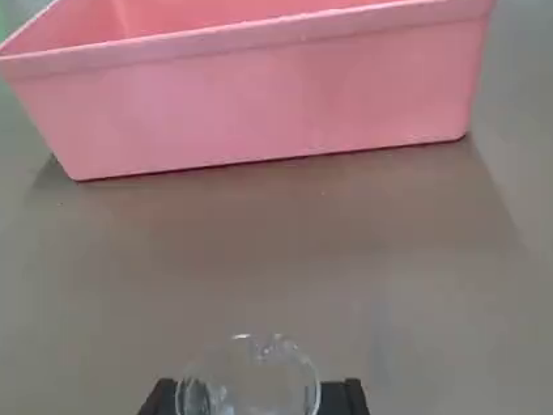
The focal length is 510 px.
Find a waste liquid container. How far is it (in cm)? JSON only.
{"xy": [263, 84], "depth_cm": 32.6}
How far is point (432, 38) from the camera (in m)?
0.30
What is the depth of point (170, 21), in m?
0.52
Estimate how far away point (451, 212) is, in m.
0.31
